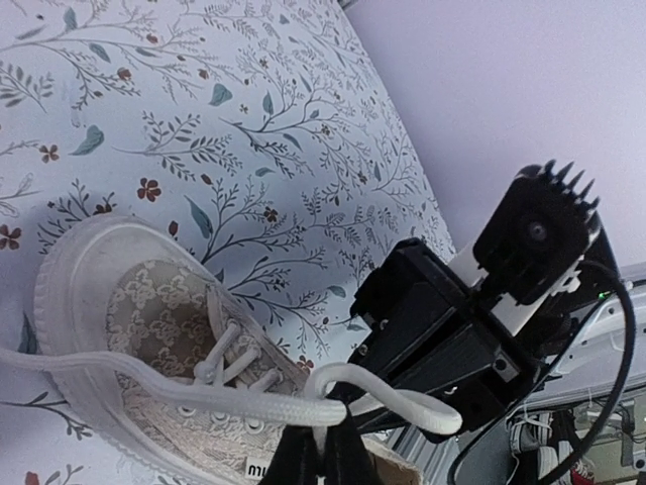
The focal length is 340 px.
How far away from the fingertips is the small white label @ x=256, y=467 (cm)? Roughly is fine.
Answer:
7 cm
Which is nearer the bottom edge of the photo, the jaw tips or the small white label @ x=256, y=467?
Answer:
The small white label @ x=256, y=467
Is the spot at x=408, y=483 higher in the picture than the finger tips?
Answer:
No
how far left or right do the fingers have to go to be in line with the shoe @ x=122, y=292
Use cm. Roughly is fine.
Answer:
Left: 8 cm
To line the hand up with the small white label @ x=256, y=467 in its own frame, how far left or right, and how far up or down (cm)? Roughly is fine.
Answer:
Left: 3 cm, down: 6 cm
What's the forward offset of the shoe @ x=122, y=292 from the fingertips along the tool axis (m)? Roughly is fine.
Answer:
0.04 m
